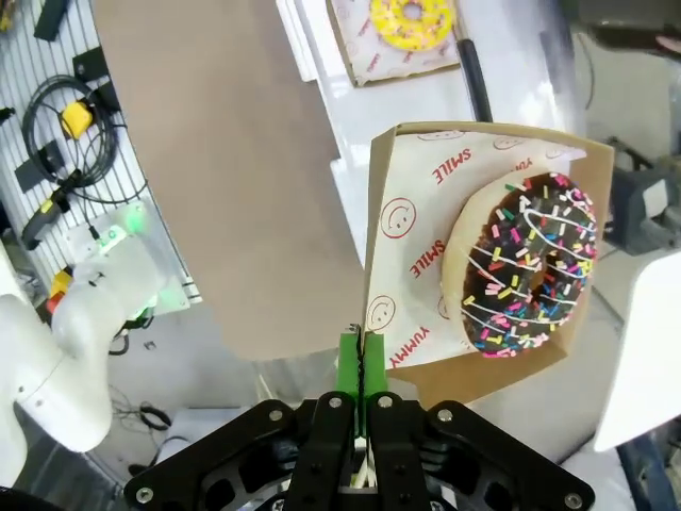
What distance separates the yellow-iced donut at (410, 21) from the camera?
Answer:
36.5 cm.
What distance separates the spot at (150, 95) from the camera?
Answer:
42.8 cm.
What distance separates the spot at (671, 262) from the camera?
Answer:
53.6 cm.
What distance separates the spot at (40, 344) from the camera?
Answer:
38.1 cm.
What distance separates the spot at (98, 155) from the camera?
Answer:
60.3 cm.
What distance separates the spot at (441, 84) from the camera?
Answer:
41.9 cm.
